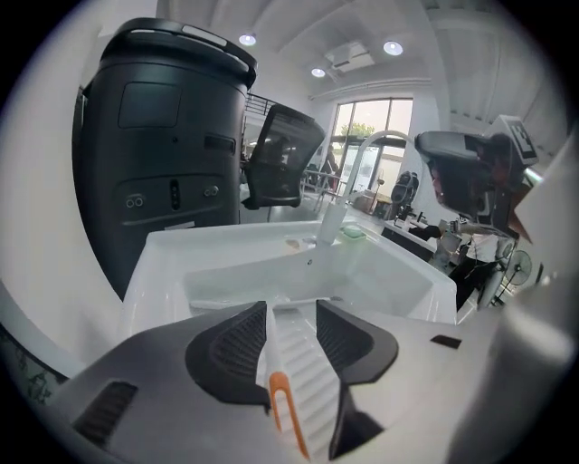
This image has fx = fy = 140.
<question>I want the one farther from the camera, the surface at (330,125) or the surface at (378,224). Tell me briefly.</question>
<answer>The surface at (330,125) is further away.</answer>
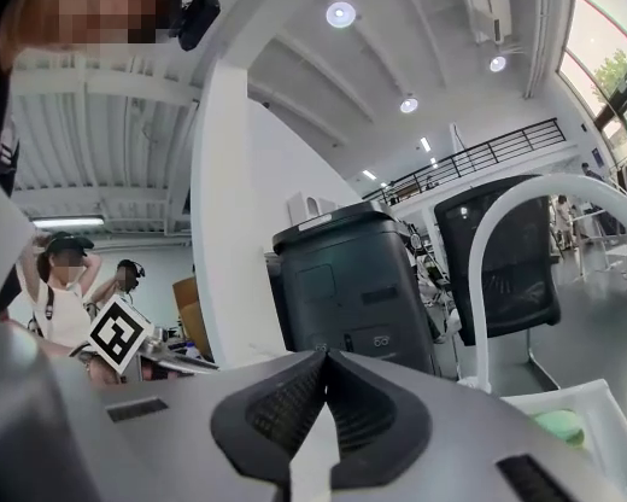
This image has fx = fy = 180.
<question>I want the one farther from the camera, the surface at (175,247) or the surface at (296,121). Tell me briefly.</question>
<answer>The surface at (296,121) is further away.</answer>
